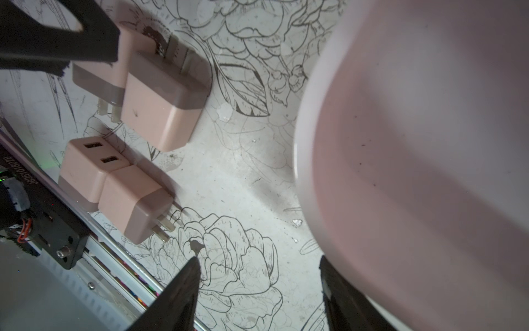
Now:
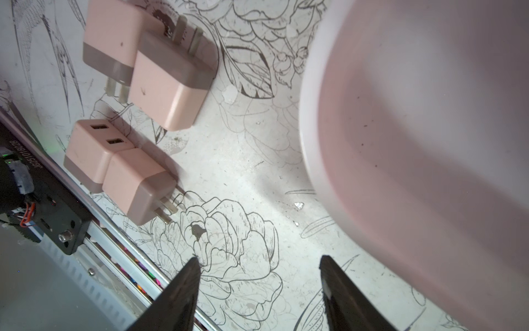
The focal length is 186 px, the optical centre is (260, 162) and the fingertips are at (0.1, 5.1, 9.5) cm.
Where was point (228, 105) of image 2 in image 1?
[223, 122]
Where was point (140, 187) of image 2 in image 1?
[136, 207]
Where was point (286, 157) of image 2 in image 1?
[283, 175]
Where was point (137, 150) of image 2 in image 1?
[132, 168]
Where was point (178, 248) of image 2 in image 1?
[177, 263]
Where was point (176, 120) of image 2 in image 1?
[170, 141]
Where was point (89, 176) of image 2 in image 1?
[84, 196]
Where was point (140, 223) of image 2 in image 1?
[138, 241]
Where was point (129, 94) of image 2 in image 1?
[121, 115]
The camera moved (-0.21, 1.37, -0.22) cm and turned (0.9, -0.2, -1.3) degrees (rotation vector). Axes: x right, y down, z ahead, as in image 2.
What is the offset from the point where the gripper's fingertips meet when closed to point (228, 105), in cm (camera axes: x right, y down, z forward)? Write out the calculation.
In image 1: (223, 122)
Lens distortion: small
Corrected for the turn = (223, 122) rotated by (-0.9, 0.2, 1.3) degrees = (225, 124)
Parallax in y = 124 - 105 = 19 px
Pixels from centre = 124 - 162 = -38 px
Depth = (focal length * move down - pixels from centre * move ahead) / parallax = (186 * 1.37 - (-38) * (-0.22)) / 19 = (254.82 - 8.36) / 19 = 246.46 / 19 = 13.0 cm
Right of the camera ~ -2.2 cm
Down from the camera ~ -3.7 cm
Offset = (right, down, depth) - fingertips = (-2.2, -3.7, 13.0) - (0.1, 5.1, 9.5) = (-2.3, -8.8, 3.5) cm
Would closing now pinch that exact spot? no
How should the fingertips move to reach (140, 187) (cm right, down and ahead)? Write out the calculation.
In image 1: (136, 207)
Lens distortion: small
Corrected for the turn = (136, 207) rotated by (-0.9, 0.2, 1.3) degrees = (135, 207)
Parallax in y = 207 - 187 = 20 px
Pixels from centre = 207 - 162 = 45 px
Depth = (focal length * move down - pixels from centre * move ahead) / parallax = (186 * 1.37 - 45 * (-0.22)) / 20 = (254.82 - (-9.9)) / 20 = 264.72 / 20 = 13.2 cm
Right of the camera = (x - centre x) * depth / focal length = (140 - 260) * 13.2 / 186 = -8.5 cm
Down from the camera = (y - centre y) * depth / focal length = (187 - 162) * 13.2 / 186 = 1.8 cm
Offset = (right, down, depth) - fingertips = (-8.5, 1.8, 13.2) - (0.1, 5.1, 9.5) = (-8.6, -3.3, 3.7) cm
Would closing now pinch that exact spot? no
